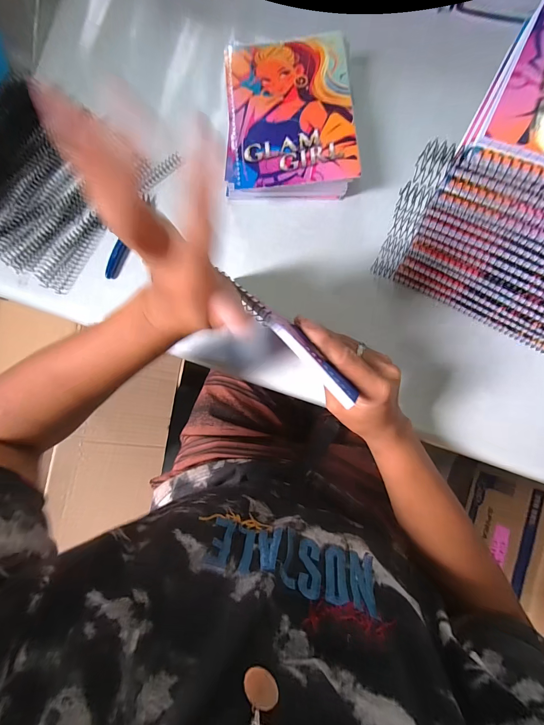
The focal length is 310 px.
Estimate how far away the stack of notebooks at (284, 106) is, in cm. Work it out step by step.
Edge pixels: (298, 38), (298, 198)
Actual span ≈ 19.9 cm
Span in pixels = 198 − 38 = 160 px
Depth = focal length × actual span ÷ span in pixels = 310 × 19.9 ÷ 160 = 38.6 cm
